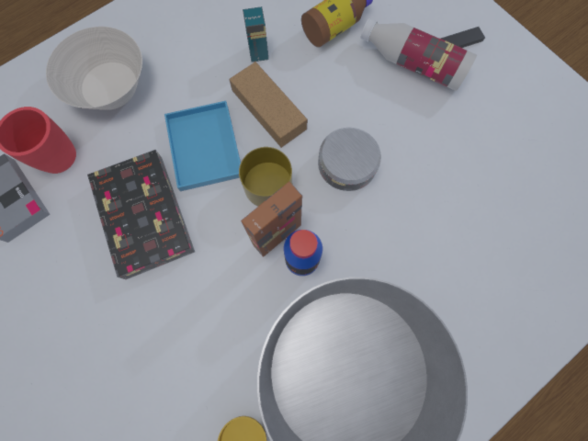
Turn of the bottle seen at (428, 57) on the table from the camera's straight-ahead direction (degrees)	60
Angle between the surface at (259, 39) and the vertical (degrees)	0
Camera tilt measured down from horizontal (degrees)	74
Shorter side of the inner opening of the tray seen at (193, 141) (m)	0.09
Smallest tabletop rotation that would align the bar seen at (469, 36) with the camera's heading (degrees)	71
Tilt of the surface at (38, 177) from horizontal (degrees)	0
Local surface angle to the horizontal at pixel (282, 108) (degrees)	0
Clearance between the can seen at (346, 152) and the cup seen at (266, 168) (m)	0.04
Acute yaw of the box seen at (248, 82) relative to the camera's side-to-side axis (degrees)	52
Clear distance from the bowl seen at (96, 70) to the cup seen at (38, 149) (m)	0.03
